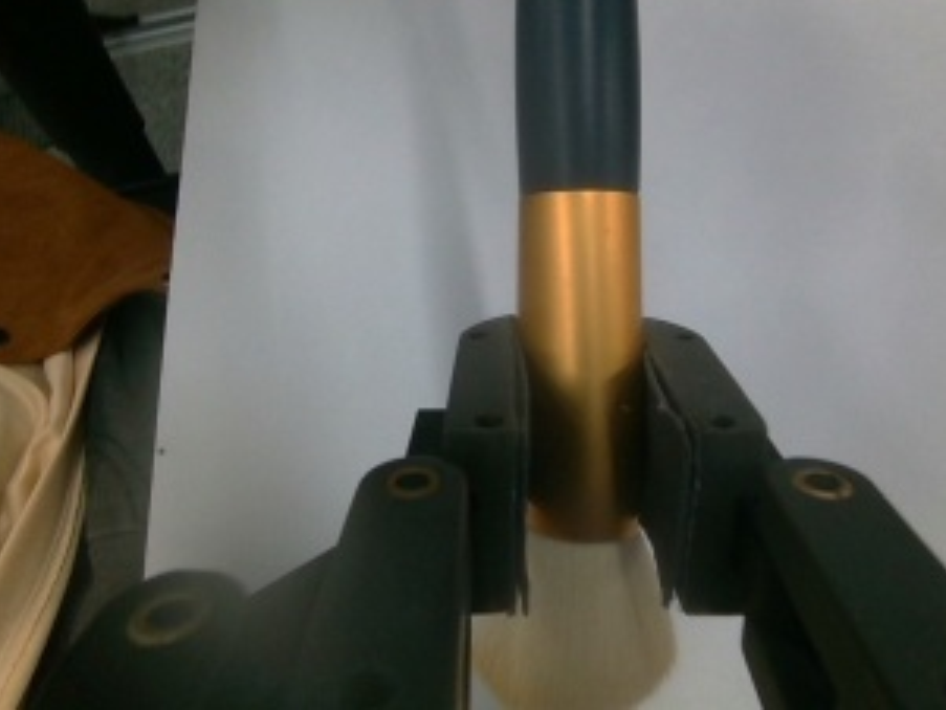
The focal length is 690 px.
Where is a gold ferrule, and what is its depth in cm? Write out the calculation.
Location: (583, 337)
Opposite edges: (581, 193), (581, 538)
Span in the image = 538 - 193 = 345 px
True span ~ 4.0 cm
Distance = focal length * true span / span in the image = 690 * 4.0 / 345 = 8.0 cm
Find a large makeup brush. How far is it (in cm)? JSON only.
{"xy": [576, 655], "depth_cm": 7.7}
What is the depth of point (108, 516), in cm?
25.5
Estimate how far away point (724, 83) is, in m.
0.24
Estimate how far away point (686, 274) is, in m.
0.21
